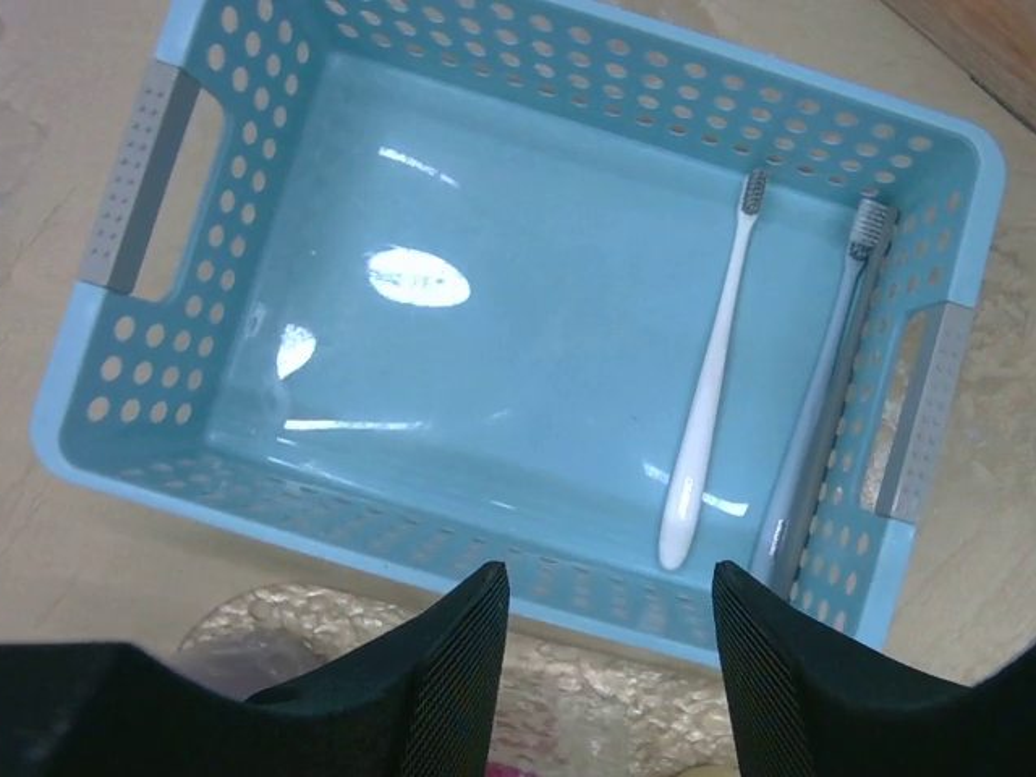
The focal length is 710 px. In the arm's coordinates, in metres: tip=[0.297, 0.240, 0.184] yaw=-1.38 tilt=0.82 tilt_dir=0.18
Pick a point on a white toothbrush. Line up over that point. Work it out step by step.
White toothbrush: pixel (698, 437)
Going straight down, the gripper lands at: (605, 509)
Offset right in the image: about 0.041 m
Offset up in the image: about 0.033 m
Image right, in the arm's axes = (cos(yaw), sin(yaw)) = (cos(-1.38), sin(-1.38)) = (0.190, -0.982)
Image up, in the arm's axes = (-sin(yaw), cos(yaw)) = (0.982, 0.190)
Move = offset right * image right + offset up * image up = 0.041 * (0.190, -0.982) + 0.033 * (0.982, 0.190) = (0.040, -0.034) m
New position = tip + move = (0.297, 0.240) + (0.040, -0.034) = (0.337, 0.206) m
Distance to move = sqrt(0.040^2 + (-0.034)^2) = 0.052 m
Lined up already (within 0.02 m)? 0.052 >= 0.02, so no
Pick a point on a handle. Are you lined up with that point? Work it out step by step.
Handle: pixel (169, 89)
Going straight down, the gripper lands at: (605, 509)
Offset right in the image: about -0.150 m
Offset up in the image: about 0.148 m
Image right, in the arm's axes = (cos(yaw), sin(yaw)) = (cos(-1.38), sin(-1.38)) = (0.190, -0.982)
Image up, in the arm's axes = (-sin(yaw), cos(yaw)) = (0.982, 0.190)
Move = offset right * image right + offset up * image up = -0.150 * (0.190, -0.982) + 0.148 * (0.982, 0.190) = (0.117, 0.175) m
New position = tip + move = (0.297, 0.240) + (0.117, 0.175) = (0.414, 0.415) m
Distance to move = sqrt(0.117^2 + 0.175^2) = 0.211 m
Lined up (within 0.02 m)? 0.211 >= 0.02, so no
